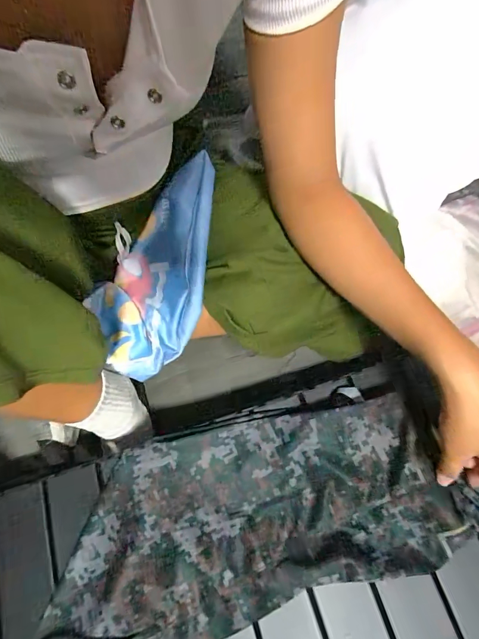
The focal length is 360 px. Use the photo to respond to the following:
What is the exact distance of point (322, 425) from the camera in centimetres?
36.6

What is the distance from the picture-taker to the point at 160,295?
463 mm

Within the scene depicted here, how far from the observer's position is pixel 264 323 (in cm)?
41.0

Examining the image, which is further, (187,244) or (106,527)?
(187,244)

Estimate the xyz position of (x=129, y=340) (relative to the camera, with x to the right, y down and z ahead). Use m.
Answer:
(-0.135, 0.025, 0.441)

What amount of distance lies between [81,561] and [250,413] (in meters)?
0.219

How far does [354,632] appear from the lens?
0.333 m

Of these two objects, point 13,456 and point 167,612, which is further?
point 13,456

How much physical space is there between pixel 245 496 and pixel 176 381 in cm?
19.7

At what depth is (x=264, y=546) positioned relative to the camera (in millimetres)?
347

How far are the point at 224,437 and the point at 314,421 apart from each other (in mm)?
97

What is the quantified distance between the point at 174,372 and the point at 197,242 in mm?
191

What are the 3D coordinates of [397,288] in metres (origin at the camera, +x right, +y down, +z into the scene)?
(0.138, -0.027, 0.314)

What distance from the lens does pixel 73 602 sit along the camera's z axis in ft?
1.124

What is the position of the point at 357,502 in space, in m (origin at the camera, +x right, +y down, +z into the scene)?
(0.118, 0.181, 0.356)

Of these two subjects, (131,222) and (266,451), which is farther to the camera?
(131,222)

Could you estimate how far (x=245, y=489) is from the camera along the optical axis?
37.1cm

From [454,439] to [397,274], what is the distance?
14.7 centimetres

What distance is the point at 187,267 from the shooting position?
0.426 meters

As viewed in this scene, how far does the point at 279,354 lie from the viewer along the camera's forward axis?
451 mm

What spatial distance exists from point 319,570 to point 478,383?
222 mm
